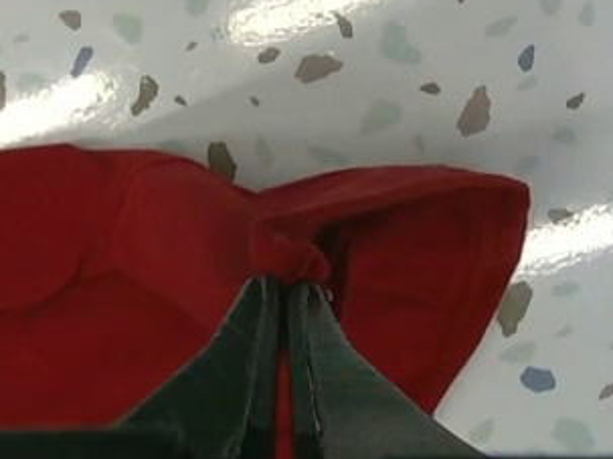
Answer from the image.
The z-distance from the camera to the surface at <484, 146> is 35 cm.
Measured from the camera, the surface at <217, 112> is 36 cm away.
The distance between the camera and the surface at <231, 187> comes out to 36 cm.
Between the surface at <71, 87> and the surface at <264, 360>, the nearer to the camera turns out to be the surface at <264, 360>.
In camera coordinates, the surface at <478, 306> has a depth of 35 cm.
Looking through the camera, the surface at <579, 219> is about 35 cm away.
